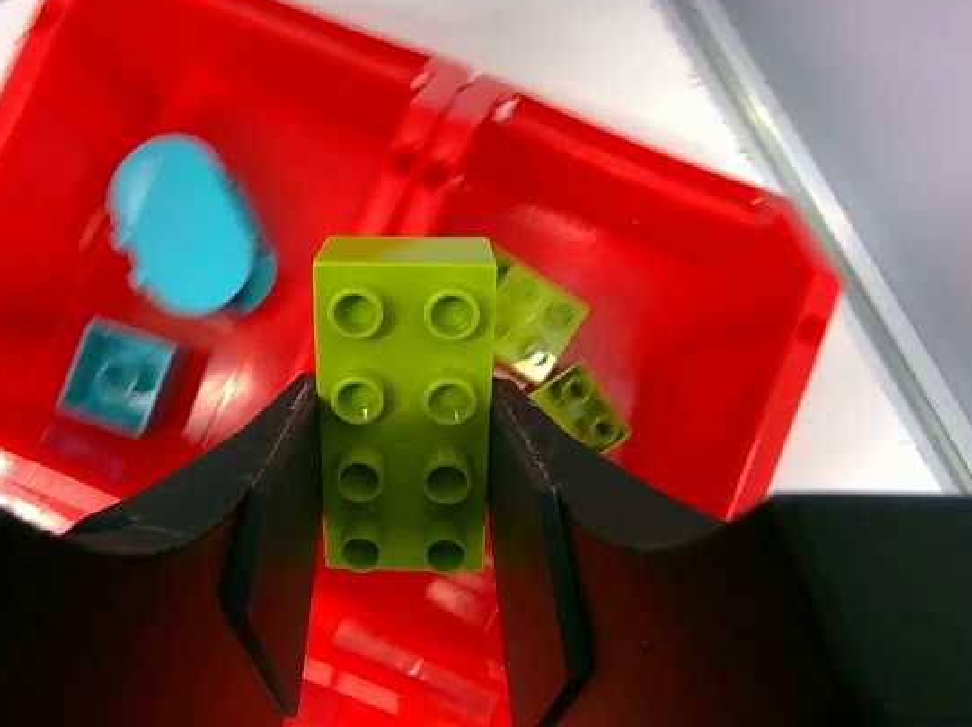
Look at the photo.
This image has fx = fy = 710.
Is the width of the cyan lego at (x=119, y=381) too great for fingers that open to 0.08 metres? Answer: Nope
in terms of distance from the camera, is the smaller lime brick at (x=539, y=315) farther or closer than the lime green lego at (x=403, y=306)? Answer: Farther
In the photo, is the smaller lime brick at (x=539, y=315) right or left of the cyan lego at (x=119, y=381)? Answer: Right
